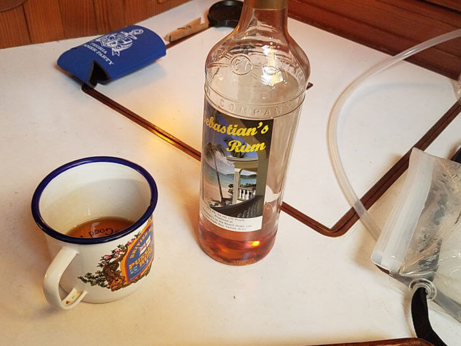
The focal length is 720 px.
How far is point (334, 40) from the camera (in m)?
0.838
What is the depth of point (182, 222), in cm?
58.6
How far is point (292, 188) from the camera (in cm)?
62.3
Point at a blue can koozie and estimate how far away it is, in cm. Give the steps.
Pixel: (113, 55)
Endpoints: (60, 67), (162, 41)
Size in pixels = √((162 - 60)² + (67 - 41)²) = 105 px
Real size ≈ 10.8 cm
Depth = focal length · real size / size in pixels = 720 · 10.8 / 105 = 74.1 cm
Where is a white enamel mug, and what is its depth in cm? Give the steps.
Pixel: (100, 254)
Endpoints: (87, 301), (103, 156)
Size in pixels = √((103 - 87)² + (301 - 156)²) = 146 px
Real size ≈ 10.3 cm
Depth = focal length · real size / size in pixels = 720 · 10.3 / 146 = 50.8 cm
